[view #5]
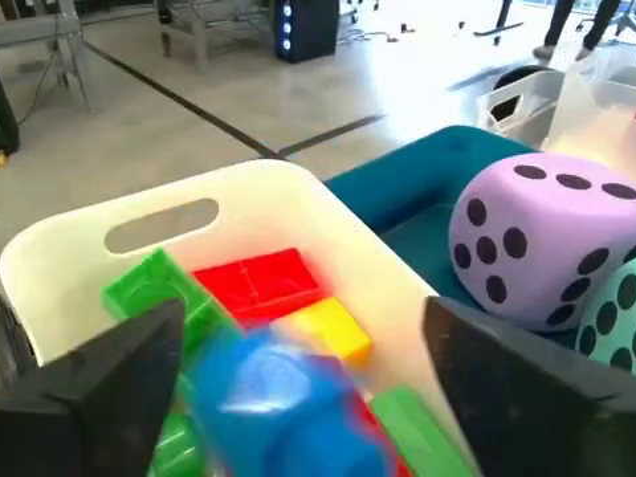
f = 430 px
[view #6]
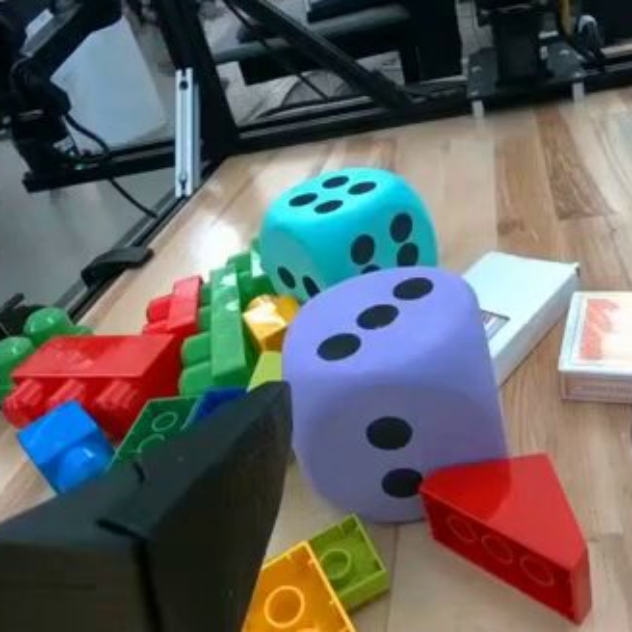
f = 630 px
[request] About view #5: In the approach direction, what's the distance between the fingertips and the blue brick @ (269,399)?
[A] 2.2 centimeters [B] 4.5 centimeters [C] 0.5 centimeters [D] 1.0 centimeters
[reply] A
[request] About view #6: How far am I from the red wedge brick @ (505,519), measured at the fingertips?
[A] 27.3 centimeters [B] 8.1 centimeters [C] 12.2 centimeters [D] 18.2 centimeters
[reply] C
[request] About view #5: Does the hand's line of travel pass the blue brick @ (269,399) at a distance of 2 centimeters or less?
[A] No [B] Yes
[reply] A
